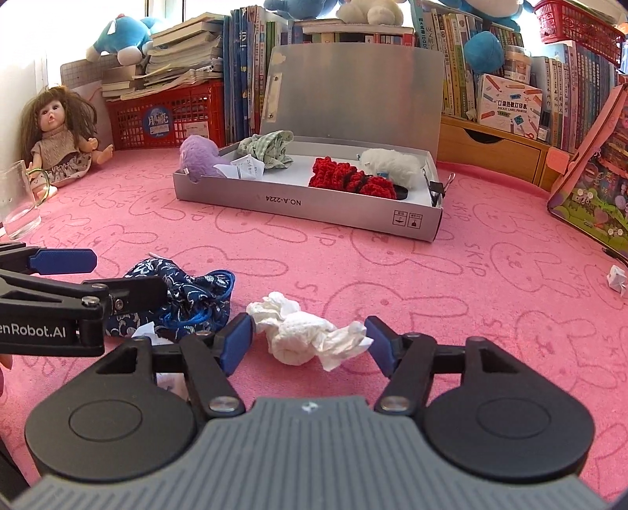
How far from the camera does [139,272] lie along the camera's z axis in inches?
6.60

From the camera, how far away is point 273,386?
142 mm

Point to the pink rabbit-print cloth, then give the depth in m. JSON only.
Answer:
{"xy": [490, 297], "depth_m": 0.198}

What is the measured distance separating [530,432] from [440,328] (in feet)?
0.480

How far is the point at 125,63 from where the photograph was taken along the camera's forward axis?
0.477m

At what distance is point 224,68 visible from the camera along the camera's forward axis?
1.567 feet

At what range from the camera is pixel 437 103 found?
40.1cm

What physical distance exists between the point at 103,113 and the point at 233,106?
41.2cm

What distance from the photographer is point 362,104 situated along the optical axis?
449mm

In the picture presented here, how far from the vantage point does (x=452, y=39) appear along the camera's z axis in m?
0.392

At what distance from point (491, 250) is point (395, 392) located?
0.253m

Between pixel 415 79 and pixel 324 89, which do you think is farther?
pixel 324 89

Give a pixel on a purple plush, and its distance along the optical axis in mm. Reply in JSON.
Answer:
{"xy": [198, 155], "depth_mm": 314}

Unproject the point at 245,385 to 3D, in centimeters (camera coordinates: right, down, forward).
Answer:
(-3.5, 7.3, 14.2)

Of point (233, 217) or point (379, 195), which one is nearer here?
point (379, 195)

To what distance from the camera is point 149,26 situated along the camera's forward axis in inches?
19.61

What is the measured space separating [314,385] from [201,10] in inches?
39.26

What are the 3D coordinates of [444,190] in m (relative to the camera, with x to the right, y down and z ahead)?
(0.140, -0.062, 0.281)

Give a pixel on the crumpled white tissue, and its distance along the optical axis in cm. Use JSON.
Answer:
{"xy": [306, 334], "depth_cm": 12.7}

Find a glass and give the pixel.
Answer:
(17, 200)

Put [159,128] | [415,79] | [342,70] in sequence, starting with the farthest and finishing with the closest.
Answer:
[159,128] → [342,70] → [415,79]
